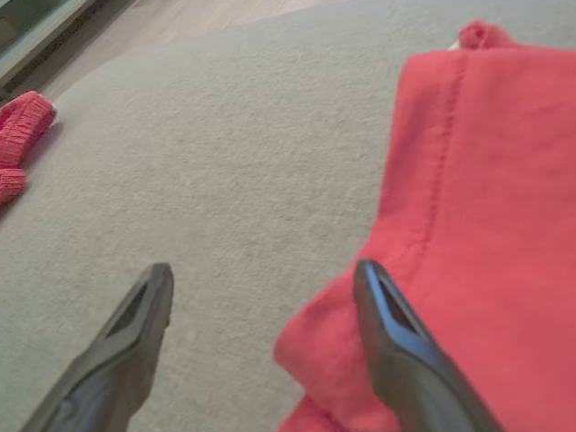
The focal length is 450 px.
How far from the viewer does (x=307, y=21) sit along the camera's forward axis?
1.123ft

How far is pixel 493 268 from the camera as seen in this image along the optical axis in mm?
112

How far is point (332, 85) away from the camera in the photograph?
0.25 metres

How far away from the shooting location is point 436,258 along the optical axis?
12.3 centimetres

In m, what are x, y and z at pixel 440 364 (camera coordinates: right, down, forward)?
(0.026, 0.025, 0.076)

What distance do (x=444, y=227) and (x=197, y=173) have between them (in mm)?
151

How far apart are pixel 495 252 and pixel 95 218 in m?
0.22

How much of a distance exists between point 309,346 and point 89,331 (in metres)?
0.14

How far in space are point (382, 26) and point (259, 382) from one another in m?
0.22

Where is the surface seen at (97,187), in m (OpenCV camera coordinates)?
(-0.124, -0.019, 0.283)

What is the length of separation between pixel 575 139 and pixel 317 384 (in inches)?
3.37

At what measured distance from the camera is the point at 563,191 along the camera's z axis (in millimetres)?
111

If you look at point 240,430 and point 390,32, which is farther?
point 390,32

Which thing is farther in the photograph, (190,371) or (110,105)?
(110,105)

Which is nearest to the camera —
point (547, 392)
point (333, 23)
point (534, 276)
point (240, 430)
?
point (547, 392)

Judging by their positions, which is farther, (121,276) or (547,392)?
(121,276)

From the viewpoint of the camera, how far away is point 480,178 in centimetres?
12.3

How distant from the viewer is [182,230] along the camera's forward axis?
0.21 metres

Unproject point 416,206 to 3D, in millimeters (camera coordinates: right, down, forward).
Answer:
(36, -3, 130)

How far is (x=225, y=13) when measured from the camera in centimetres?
150.5

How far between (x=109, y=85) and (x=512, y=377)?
1.442 feet

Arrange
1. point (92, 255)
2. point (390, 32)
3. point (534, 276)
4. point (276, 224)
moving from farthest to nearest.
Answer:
point (390, 32) > point (92, 255) > point (276, 224) > point (534, 276)

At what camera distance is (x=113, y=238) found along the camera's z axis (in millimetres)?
237
